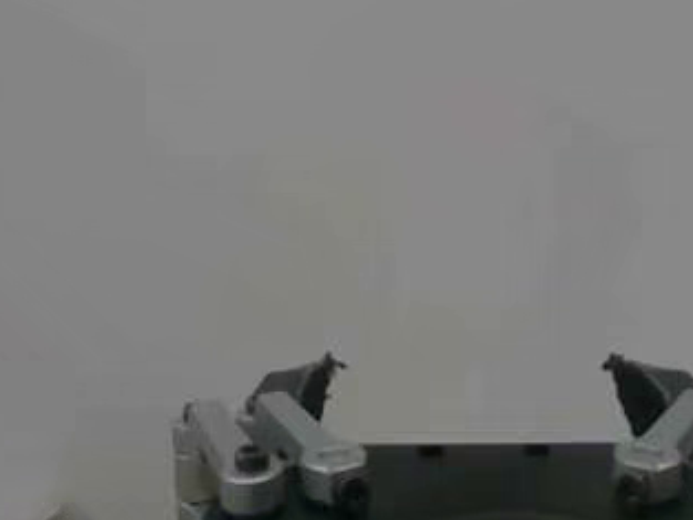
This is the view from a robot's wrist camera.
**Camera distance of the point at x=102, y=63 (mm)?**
604

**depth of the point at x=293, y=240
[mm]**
604

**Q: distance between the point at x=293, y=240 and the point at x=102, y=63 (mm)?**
210

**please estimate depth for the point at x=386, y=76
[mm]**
569

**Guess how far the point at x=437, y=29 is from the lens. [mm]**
556

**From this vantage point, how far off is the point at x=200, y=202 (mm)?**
611

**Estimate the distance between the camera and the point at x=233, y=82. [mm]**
589

